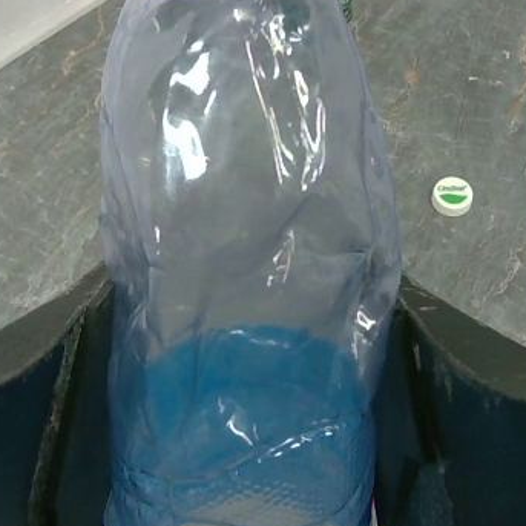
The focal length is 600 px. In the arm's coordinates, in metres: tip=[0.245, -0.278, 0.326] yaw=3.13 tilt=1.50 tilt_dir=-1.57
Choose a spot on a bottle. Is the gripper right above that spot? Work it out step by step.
Bottle: at (250, 220)
Spot straight below the gripper: (250, 257)
Error right in the picture ≈ 0.009 m
Error up in the picture ≈ -0.030 m, ignoring height (the point only appears above the landing spot because of the viewpoint)
Picture right, in the arm's axes = (cos(yaw), sin(yaw)) = (cos(3.13), sin(3.13)) = (-1.000, 0.012)
Picture up, in the arm's axes = (-sin(yaw), cos(yaw)) = (-0.012, -1.000)
Move = error right × picture right + error up × picture up = 0.009 × (-1.000, 0.012) + (-0.030) × (-0.012, -1.000) = (-0.009, 0.030) m
New position = tip + move = (0.245, -0.278) + (-0.009, 0.030) = (0.236, -0.248) m
Distance to move = √((-0.009)² + 0.030²) = 0.031 m
Lined up (within 0.02 m)? 0.031 ≥ 0.02, so no
